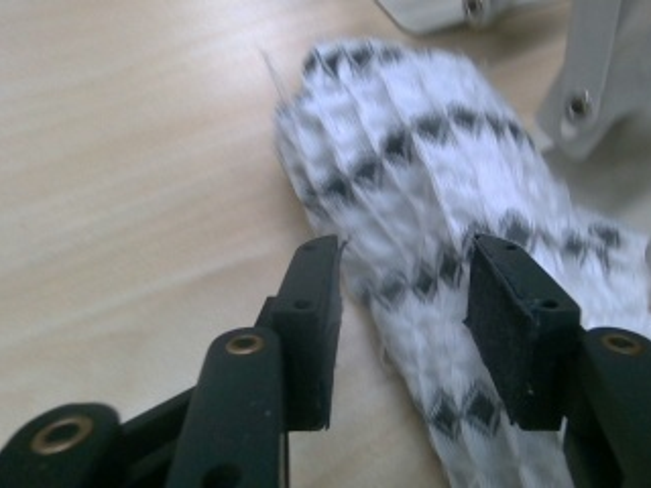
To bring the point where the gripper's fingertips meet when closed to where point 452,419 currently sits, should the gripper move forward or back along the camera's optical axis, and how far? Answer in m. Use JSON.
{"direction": "back", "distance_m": 0.020}

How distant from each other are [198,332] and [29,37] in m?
0.155

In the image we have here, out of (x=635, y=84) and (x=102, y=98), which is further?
(x=102, y=98)

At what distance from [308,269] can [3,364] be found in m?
0.100

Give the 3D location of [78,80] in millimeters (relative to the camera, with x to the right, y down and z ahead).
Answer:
(-99, -66, 186)

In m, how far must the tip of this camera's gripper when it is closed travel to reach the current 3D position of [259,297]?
0.051

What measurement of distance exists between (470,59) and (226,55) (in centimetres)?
11.3

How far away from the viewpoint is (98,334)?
0.444ft

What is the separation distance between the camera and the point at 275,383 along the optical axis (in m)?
0.062

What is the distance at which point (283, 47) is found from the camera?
202 millimetres

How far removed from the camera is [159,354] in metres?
0.133

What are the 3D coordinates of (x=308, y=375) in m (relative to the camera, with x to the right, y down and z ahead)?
(-0.003, 0.022, 0.076)

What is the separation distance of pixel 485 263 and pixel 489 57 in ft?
0.523

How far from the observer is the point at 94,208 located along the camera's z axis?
15.6 centimetres

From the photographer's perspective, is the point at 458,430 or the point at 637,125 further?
the point at 637,125

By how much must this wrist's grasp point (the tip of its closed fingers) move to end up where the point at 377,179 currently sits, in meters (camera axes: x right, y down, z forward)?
(-0.005, -0.025, 0.008)

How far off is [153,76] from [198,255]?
88mm

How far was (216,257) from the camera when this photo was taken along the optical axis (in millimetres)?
149

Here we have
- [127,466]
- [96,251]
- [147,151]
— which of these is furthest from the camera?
[147,151]

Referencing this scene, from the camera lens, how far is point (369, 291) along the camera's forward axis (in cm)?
12.2

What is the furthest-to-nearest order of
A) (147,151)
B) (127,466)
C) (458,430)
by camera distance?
(147,151)
(458,430)
(127,466)

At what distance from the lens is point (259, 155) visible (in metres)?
0.170

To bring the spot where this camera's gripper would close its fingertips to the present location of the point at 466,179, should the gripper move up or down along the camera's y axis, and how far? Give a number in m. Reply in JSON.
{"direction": "up", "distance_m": 0.023}

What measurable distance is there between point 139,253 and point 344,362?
75mm

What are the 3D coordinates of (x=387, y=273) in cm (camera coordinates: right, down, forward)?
(1.6, 0.8, 11.4)

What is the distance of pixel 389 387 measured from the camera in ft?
0.425

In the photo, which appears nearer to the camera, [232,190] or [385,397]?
[385,397]
